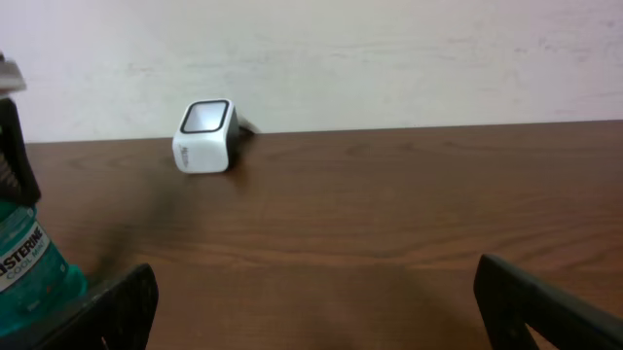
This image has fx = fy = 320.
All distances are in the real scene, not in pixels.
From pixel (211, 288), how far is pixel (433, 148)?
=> 38.4cm
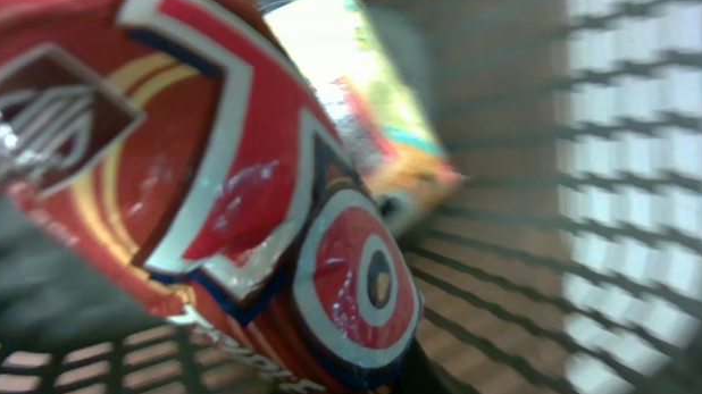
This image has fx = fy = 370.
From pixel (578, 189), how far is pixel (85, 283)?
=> 34.5cm
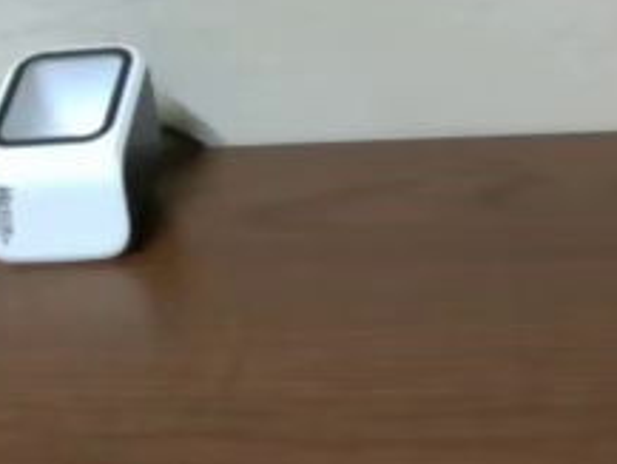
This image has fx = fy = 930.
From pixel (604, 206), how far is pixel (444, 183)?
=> 9.4cm
